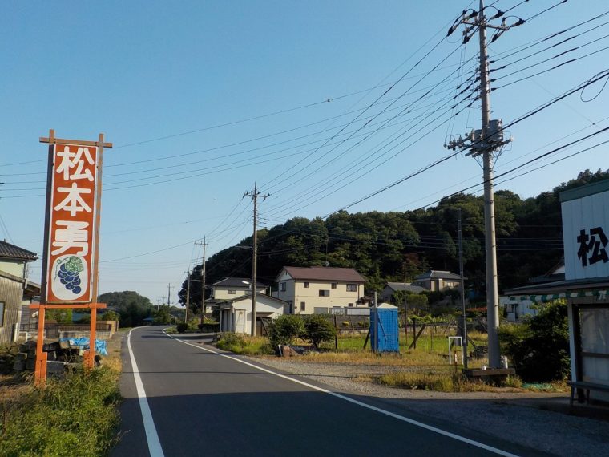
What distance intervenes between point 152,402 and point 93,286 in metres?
3.01

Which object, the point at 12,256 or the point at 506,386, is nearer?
the point at 506,386

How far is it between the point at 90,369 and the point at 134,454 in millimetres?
4931

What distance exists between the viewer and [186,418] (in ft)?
29.5

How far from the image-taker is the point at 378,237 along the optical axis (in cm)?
7838

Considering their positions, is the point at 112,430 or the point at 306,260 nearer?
the point at 112,430

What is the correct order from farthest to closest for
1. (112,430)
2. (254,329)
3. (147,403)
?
(254,329)
(147,403)
(112,430)

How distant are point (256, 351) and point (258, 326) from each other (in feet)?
63.0

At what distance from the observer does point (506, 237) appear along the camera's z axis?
6197cm

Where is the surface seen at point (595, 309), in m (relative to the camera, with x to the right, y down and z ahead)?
(6.31, 1.74, 11.01)

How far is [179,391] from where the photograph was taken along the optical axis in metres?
12.3

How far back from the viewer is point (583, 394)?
10938 mm

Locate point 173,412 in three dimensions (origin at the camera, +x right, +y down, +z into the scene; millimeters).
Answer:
(-2467, 3463, 9570)

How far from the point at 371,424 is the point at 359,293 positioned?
57753mm

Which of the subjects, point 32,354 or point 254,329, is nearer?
point 32,354

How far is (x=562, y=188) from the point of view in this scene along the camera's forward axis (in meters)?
43.8

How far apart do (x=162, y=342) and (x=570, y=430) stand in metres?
30.5

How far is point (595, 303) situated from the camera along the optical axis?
10.8 m

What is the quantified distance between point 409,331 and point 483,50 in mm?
28056

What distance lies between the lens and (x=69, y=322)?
42781 millimetres

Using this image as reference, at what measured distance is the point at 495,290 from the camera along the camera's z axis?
48.3 feet

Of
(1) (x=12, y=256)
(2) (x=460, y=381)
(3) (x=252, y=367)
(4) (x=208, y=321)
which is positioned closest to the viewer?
(2) (x=460, y=381)

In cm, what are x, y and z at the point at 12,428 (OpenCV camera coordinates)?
(-332, 227, 577)
